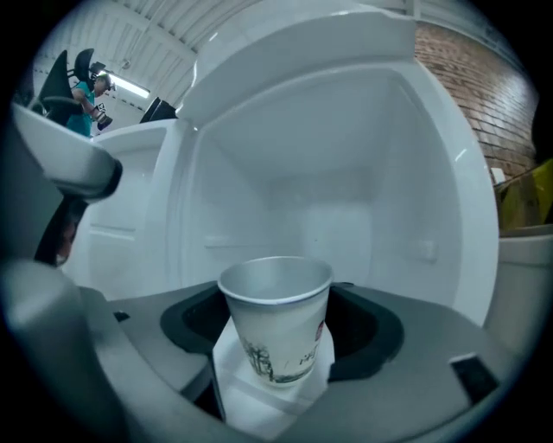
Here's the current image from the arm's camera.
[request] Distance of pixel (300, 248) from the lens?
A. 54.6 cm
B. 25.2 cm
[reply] B
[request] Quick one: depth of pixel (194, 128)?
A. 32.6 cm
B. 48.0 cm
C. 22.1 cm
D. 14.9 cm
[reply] D
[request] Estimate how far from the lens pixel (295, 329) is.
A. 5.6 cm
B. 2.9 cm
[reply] A
